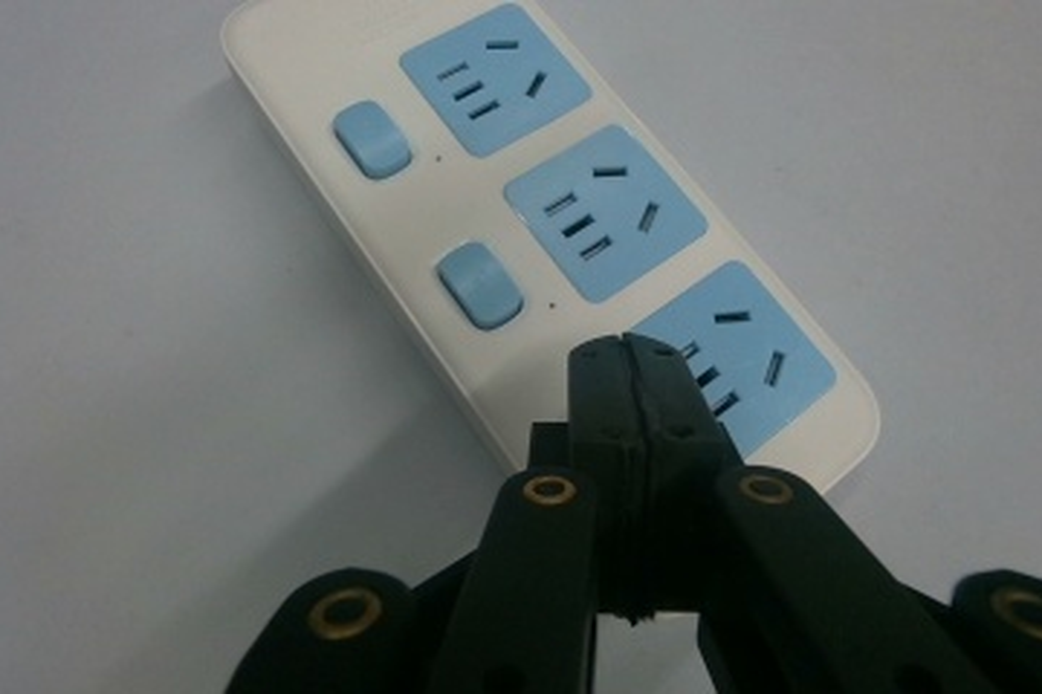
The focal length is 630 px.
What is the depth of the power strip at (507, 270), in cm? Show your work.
Real size ≈ 7.1 cm
Edge pixels: (424, 343), (656, 142)
Apparent size = sqrt((656 - 424)^2 + (343 - 142)^2) = 307 px
Depth = focal length * real size / apparent size = 630 * 7.1 / 307 = 14.6 cm
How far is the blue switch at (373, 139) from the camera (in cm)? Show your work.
Real size ≈ 1.1 cm
Edge pixels: (353, 154), (393, 125)
Apparent size = sqrt((393 - 353)^2 + (154 - 125)^2) = 49 px
Depth = focal length * real size / apparent size = 630 * 1.1 / 49 = 14.1 cm
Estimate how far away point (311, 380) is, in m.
0.150
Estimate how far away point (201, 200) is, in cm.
16.2
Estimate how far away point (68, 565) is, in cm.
13.6
